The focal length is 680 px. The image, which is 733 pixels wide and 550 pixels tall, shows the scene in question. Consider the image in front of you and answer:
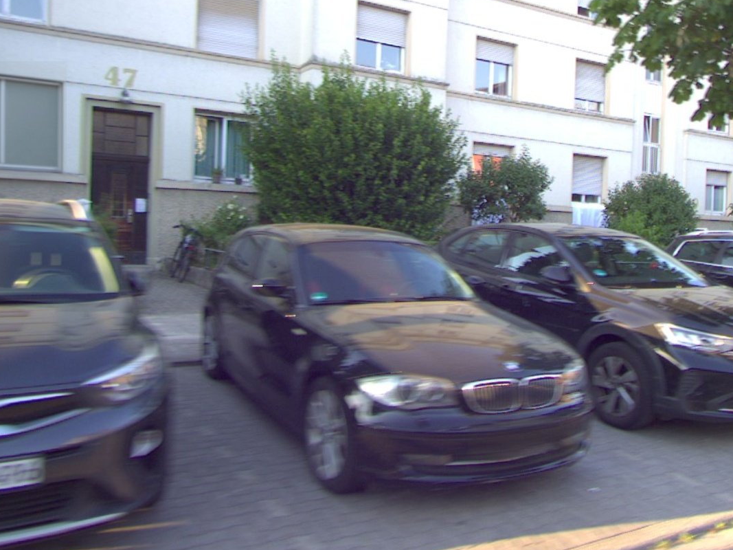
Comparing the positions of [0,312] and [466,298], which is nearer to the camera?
[0,312]

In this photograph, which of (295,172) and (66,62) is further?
(66,62)

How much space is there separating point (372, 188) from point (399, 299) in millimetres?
8600

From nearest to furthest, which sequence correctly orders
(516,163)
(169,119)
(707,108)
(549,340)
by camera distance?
(549,340)
(707,108)
(169,119)
(516,163)

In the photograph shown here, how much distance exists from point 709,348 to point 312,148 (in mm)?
9246

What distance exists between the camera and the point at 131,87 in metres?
15.2

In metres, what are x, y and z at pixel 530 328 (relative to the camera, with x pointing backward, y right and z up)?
(-4.29, 1.04, -0.33)

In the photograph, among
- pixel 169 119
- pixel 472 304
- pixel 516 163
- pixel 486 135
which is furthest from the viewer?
pixel 486 135

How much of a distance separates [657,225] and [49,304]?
57.2 feet

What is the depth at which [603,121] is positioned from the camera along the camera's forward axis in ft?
74.1

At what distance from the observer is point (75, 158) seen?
48.7 ft

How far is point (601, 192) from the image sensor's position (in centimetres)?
2283

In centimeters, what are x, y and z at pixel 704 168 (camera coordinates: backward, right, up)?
(-2571, 1310, 397)

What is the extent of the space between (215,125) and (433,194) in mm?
6074

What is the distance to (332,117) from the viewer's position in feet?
44.1

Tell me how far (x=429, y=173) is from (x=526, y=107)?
8857 millimetres

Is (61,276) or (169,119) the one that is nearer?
(61,276)

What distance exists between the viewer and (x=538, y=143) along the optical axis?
2129cm

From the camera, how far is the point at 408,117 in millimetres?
13189

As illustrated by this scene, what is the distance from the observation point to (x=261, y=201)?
54.1 feet

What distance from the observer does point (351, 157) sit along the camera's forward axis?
12980 millimetres

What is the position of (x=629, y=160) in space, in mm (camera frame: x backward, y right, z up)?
(-23510, 9307, 3881)

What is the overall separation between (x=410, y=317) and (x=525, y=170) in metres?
14.7
